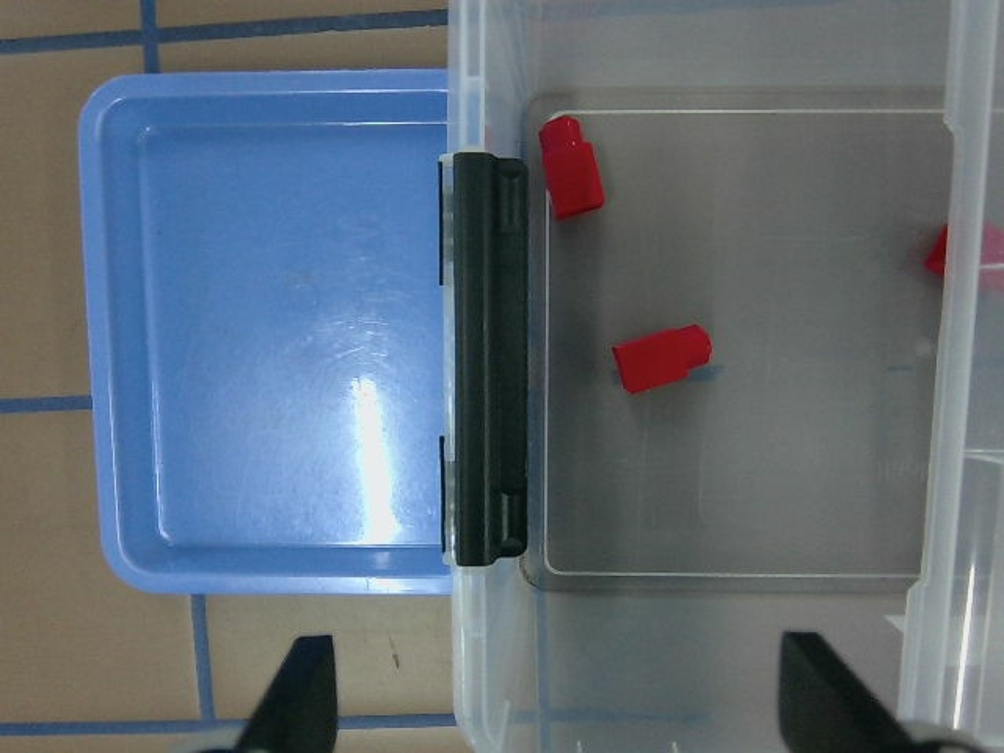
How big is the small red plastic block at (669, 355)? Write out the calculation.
Real size ≈ 6.1 cm
Opposite edges: (618, 370), (711, 343)
Size in the image = √((711 − 618)² + (370 − 343)²) = 97 px
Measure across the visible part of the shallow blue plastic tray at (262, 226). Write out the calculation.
Real size ≈ 33.2 cm
Opposite edges: (262, 75), (265, 592)
Size in the image = √((265 − 262)² + (592 − 75)²) = 517 px
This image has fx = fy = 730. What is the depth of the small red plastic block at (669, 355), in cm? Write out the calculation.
Depth = focal length × real size / size in the image = 730 × 6.1 / 97 = 45.9 cm
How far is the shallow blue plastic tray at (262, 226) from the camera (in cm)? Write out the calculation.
Depth = focal length × real size / size in the image = 730 × 33.2 / 517 = 46.9 cm
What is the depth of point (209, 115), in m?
0.47
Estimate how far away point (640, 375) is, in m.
0.45
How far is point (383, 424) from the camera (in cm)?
49.1
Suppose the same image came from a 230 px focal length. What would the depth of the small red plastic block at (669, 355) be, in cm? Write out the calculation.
Depth = focal length × real size / size in the image = 230 × 6.1 / 97 = 14.5 cm
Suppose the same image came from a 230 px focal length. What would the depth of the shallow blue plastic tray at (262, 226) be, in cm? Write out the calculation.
Depth = focal length × real size / size in the image = 230 × 33.2 / 517 = 14.8 cm
